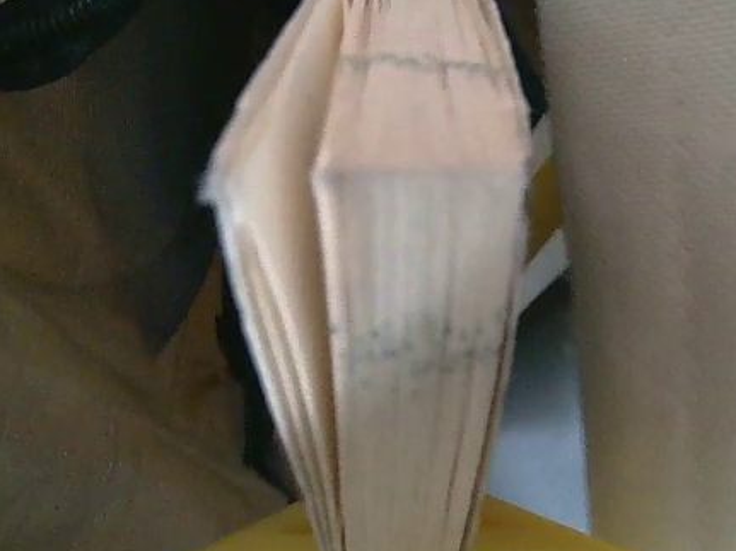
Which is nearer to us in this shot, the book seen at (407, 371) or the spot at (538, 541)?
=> Between the book seen at (407, 371) and the spot at (538, 541), the one closer to the camera is the book seen at (407, 371).
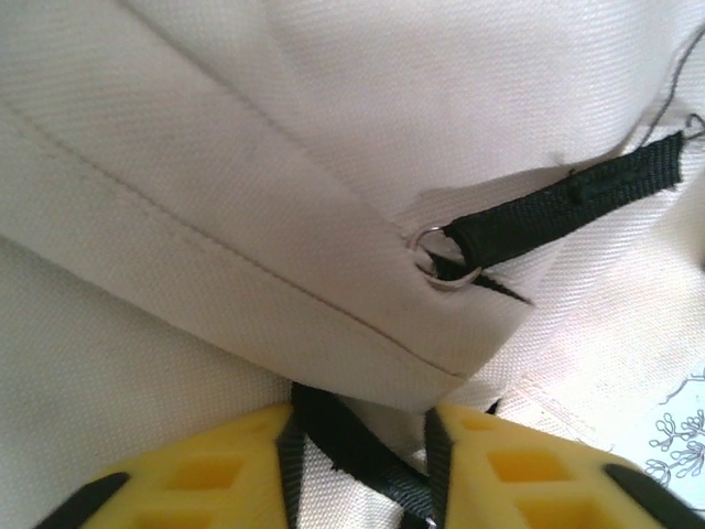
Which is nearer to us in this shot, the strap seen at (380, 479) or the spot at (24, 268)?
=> Between the strap seen at (380, 479) and the spot at (24, 268), the one closer to the camera is the spot at (24, 268).
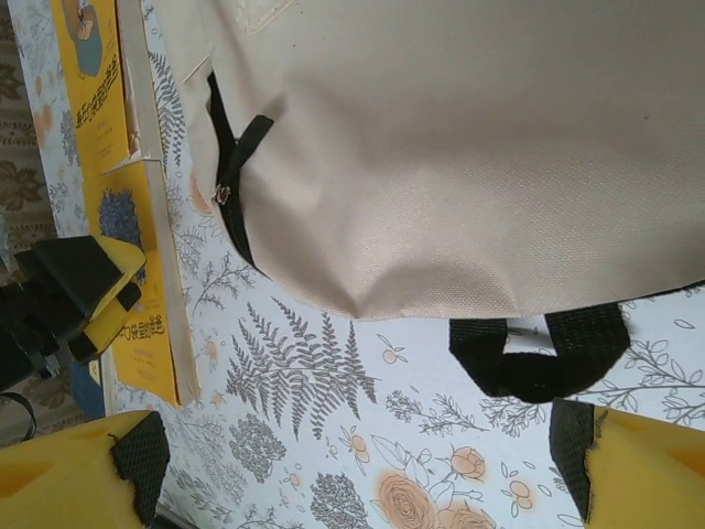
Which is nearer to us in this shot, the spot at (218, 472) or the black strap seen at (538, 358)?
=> Between the spot at (218, 472) and the black strap seen at (538, 358), the one closer to the camera is the black strap seen at (538, 358).
